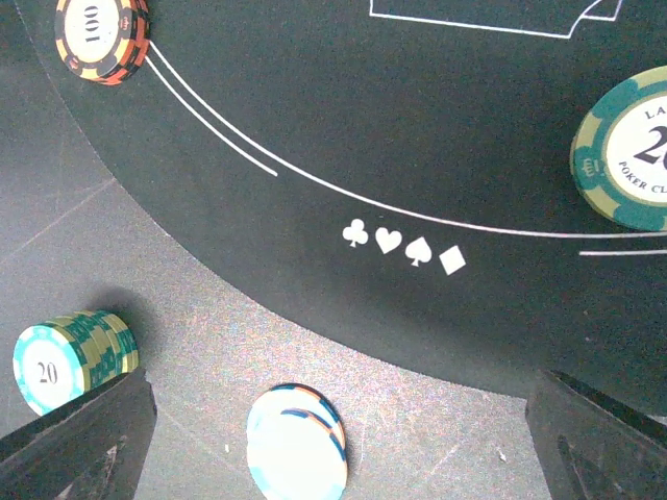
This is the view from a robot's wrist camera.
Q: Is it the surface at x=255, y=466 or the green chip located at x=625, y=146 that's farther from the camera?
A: The surface at x=255, y=466
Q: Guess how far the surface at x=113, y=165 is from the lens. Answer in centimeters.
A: 17 centimeters
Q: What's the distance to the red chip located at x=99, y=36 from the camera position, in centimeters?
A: 15 centimeters
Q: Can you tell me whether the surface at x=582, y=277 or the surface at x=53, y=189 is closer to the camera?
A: The surface at x=582, y=277
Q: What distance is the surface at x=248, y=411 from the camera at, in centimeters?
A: 16 centimeters
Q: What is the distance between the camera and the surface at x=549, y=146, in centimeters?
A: 12 centimeters
